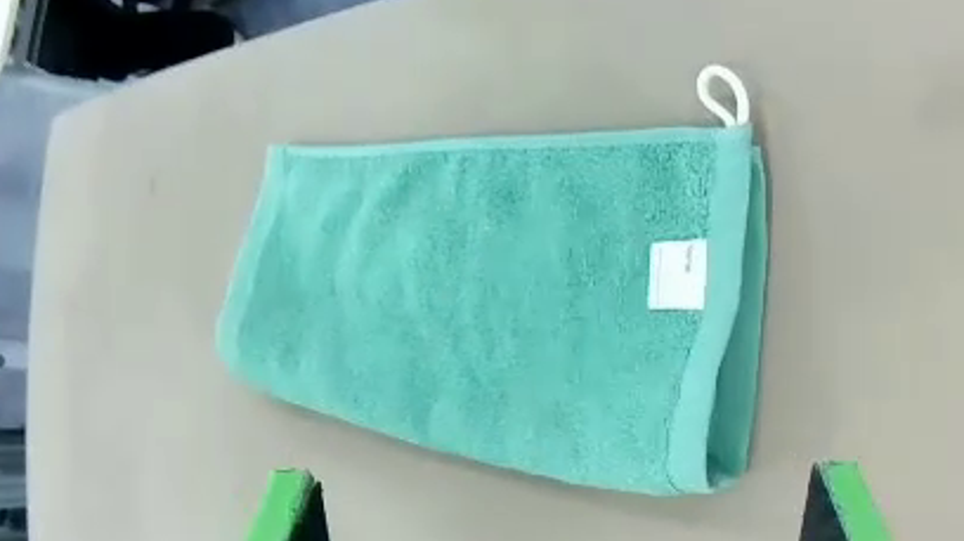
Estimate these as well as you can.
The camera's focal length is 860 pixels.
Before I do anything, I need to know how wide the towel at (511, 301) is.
17.3 centimeters
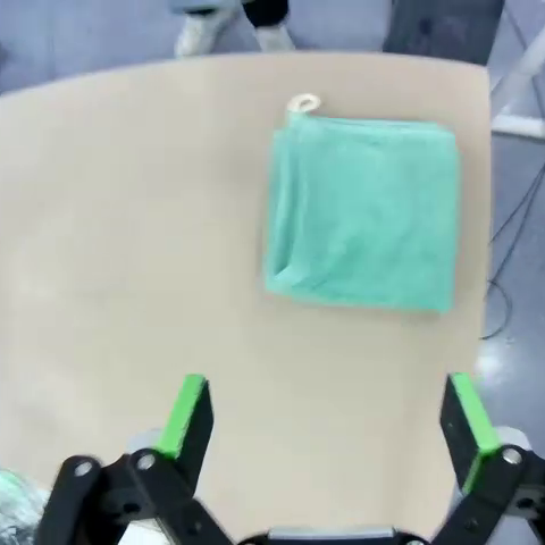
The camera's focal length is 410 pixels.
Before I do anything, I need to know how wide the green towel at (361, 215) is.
18.1 centimeters
